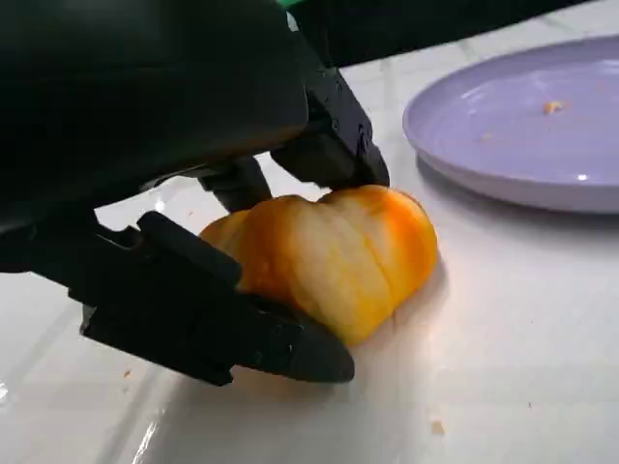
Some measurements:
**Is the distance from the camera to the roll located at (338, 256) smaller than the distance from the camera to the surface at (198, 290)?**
no

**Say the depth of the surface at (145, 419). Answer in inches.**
approx. 5.5 inches

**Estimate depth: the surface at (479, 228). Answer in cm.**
approx. 17.5 centimetres

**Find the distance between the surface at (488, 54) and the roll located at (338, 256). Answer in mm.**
approx. 365 millimetres

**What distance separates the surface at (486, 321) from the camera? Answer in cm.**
approx. 13.4 centimetres

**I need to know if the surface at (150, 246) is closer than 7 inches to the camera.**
yes

